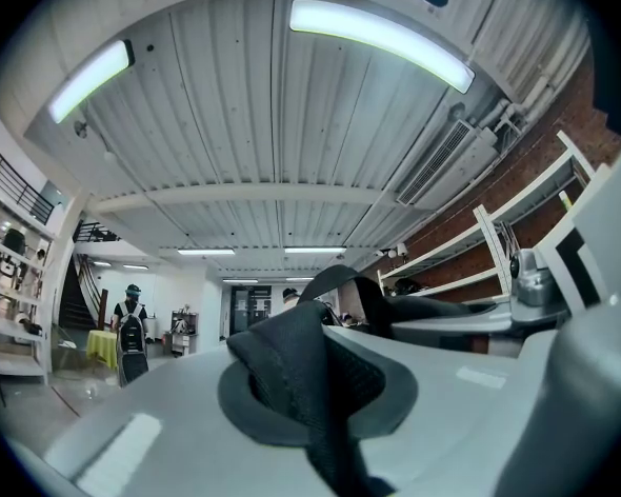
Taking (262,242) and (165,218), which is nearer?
(165,218)

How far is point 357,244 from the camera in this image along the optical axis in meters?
4.120

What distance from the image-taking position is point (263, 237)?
3426mm

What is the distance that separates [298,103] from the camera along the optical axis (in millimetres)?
1121

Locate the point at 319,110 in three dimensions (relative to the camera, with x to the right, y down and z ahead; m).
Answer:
(0.083, -1.276, 1.186)

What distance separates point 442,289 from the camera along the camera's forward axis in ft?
4.865

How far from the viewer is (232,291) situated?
5.215m

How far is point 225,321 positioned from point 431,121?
672.6cm

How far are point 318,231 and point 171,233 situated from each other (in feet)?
10.800

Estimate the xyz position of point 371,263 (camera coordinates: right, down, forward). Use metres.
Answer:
(1.761, 0.446, 4.450)

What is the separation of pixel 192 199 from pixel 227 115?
1.235m

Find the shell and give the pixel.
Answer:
(152, 442)

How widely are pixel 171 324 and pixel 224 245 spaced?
314.2 centimetres

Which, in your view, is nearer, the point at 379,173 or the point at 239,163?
the point at 239,163

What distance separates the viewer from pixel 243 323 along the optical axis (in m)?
4.821

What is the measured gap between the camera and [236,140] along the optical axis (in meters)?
1.389

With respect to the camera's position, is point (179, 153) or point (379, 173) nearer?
point (179, 153)

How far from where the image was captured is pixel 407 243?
9.799ft
